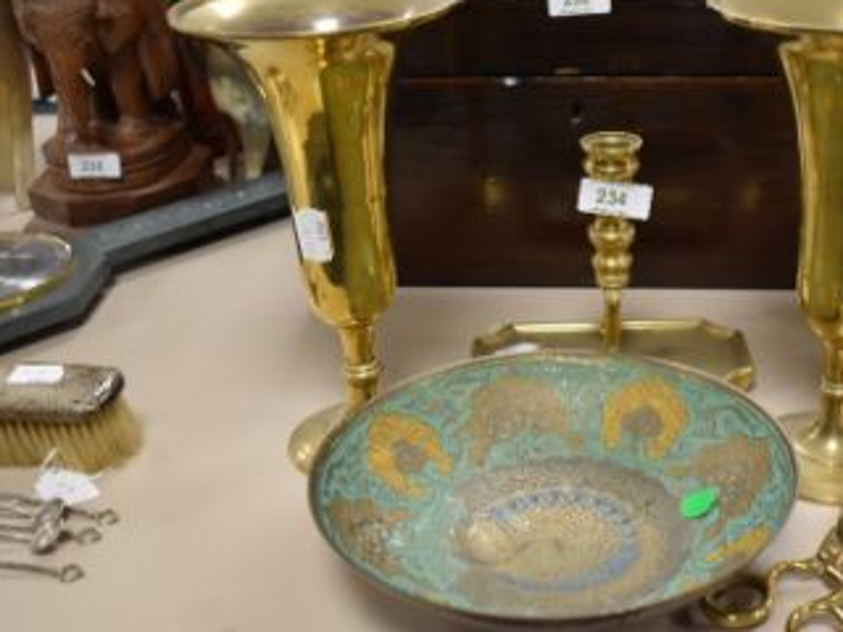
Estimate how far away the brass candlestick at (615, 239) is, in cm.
85.3
